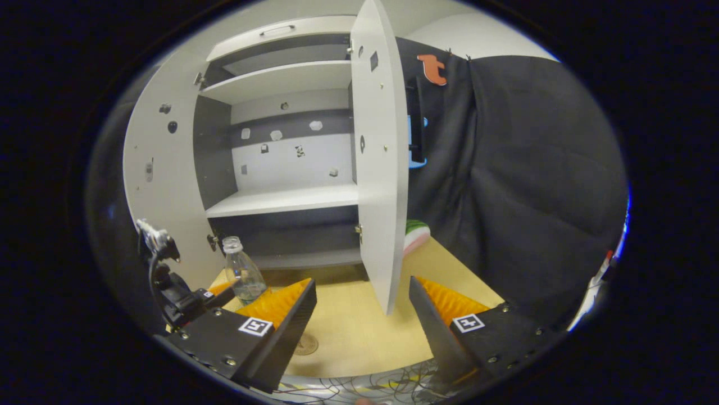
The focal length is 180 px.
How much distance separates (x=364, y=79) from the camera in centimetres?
25.6

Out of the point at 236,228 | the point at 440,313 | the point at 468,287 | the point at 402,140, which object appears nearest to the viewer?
the point at 440,313

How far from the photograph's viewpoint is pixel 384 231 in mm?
272

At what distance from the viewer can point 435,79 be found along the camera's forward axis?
0.622 meters

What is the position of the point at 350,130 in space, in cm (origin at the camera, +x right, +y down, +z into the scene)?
(-3.7, -34.3, 64.6)

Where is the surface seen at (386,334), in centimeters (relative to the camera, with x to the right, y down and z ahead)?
(7.0, 38.1, 35.3)

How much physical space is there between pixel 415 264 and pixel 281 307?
63.7cm

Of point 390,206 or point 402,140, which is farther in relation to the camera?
point 390,206

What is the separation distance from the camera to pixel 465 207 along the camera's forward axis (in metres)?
0.953

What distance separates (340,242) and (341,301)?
0.243m

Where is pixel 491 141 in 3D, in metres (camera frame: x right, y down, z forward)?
(0.704, -0.396, 0.698)

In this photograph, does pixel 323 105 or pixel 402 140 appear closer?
pixel 402 140

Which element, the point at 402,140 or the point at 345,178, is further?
the point at 345,178

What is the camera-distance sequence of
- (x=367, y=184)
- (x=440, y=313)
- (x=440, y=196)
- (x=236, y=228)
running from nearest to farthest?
(x=440, y=313) → (x=367, y=184) → (x=236, y=228) → (x=440, y=196)

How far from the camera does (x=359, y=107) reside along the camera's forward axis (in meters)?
0.325

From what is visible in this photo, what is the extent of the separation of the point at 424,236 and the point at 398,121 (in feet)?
1.961

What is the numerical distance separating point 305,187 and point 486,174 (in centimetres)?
91.5

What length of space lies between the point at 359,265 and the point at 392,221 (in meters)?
0.482

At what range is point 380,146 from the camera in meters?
0.243

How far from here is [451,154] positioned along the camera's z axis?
792 mm

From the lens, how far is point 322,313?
437mm

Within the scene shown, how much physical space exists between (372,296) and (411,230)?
30.4 cm

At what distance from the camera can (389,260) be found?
257 millimetres
